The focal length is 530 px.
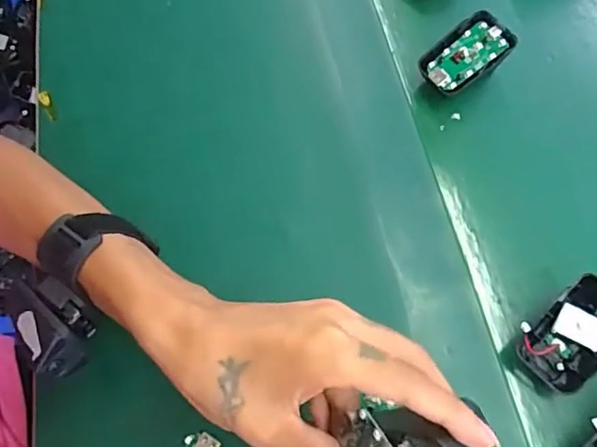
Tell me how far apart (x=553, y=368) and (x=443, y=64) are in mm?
237

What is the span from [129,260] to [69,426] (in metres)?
0.15

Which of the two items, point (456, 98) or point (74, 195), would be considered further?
point (456, 98)

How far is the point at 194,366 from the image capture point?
25.7 centimetres

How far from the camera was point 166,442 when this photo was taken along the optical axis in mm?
335

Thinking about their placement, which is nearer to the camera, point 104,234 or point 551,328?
point 104,234

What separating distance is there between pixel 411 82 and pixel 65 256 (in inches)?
11.99

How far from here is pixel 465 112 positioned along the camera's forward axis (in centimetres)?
43.1

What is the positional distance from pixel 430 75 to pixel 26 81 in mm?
528

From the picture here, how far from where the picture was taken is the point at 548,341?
1.144ft

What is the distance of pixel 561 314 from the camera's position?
1.142 ft

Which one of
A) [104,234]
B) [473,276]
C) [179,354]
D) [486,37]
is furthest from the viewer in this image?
[486,37]

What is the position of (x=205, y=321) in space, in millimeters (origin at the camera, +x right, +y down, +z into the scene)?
(-46, 48, 263)

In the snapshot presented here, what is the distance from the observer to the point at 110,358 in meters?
0.37

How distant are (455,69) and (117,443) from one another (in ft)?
1.20

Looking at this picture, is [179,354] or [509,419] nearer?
[179,354]

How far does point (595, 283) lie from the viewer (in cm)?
33.5

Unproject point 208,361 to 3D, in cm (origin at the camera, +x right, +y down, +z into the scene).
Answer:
(-4.3, 6.5, 25.5)

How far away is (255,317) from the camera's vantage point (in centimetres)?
26.4

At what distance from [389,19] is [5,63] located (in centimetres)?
53.9

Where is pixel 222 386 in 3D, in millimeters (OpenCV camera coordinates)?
(-35, 75, 251)

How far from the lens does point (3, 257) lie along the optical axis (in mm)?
696

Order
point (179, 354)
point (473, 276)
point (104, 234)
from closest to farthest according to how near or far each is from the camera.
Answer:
point (179, 354) → point (104, 234) → point (473, 276)
